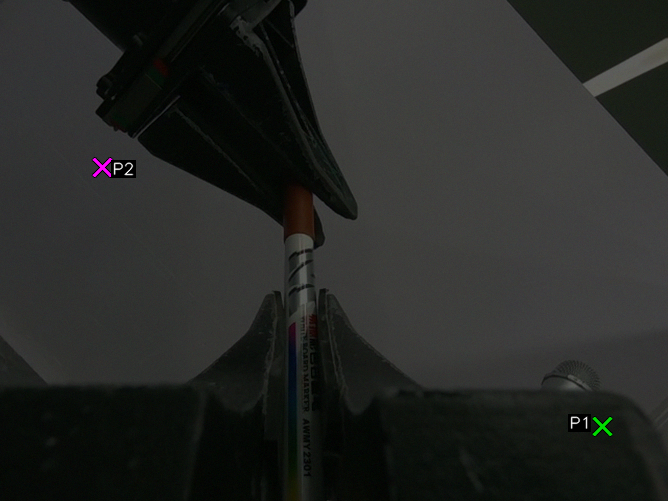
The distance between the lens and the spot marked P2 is 0.673 m.
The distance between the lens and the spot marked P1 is 0.033 m.
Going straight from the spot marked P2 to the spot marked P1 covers 0.755 m.
